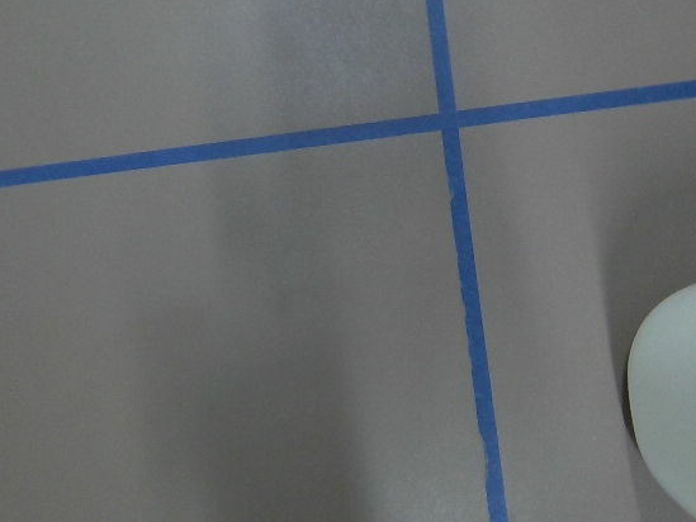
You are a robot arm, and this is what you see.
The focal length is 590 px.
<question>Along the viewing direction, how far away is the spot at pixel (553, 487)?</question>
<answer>32.4 centimeters.</answer>
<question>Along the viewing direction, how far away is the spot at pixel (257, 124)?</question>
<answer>34.8 centimeters.</answer>
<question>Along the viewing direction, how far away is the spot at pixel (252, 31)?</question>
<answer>35.2 centimeters.</answer>
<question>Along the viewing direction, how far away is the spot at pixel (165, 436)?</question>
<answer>34.0 centimeters.</answer>
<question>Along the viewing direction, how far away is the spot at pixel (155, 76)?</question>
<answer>35.4 centimeters.</answer>
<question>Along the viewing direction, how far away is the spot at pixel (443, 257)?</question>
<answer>33.6 centimeters.</answer>
